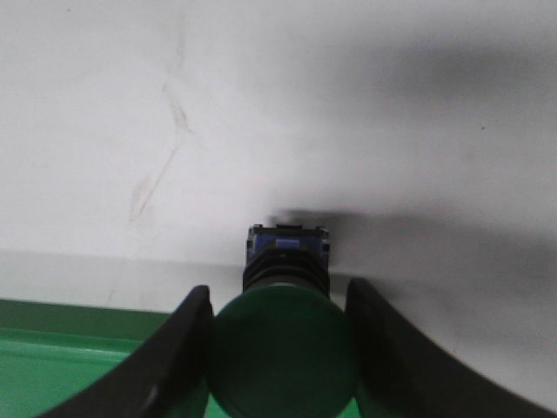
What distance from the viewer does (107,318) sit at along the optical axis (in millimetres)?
188

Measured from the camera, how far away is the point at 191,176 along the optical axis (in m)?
0.18

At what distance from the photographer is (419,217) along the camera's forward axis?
0.18 metres

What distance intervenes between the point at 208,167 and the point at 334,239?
62mm

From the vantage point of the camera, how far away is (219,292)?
0.630 ft

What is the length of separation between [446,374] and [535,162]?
0.13m

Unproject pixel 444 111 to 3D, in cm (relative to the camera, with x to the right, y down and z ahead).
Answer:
(6.7, -3.5, 17.1)

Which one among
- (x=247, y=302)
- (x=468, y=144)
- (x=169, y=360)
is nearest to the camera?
(x=169, y=360)

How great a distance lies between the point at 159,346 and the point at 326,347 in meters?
0.04

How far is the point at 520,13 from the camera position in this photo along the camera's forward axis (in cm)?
16.2

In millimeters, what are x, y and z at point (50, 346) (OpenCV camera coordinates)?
(-90, 59, 173)

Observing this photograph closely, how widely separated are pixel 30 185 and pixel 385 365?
0.573ft

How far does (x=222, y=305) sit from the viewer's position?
7.60 inches

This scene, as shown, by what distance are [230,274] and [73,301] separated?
0.242ft

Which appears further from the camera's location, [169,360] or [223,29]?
[223,29]

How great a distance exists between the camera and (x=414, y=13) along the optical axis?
16.5 centimetres

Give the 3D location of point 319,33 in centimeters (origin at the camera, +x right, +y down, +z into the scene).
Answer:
(1.7, -6.5, 16.9)

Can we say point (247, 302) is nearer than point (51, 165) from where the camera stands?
Yes

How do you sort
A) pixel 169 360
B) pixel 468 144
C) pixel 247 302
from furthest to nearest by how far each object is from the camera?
pixel 468 144 → pixel 247 302 → pixel 169 360

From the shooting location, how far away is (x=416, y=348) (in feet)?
0.26

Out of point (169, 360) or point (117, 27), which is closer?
point (169, 360)

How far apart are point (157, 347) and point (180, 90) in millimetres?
122

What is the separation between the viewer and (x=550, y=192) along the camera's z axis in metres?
0.17
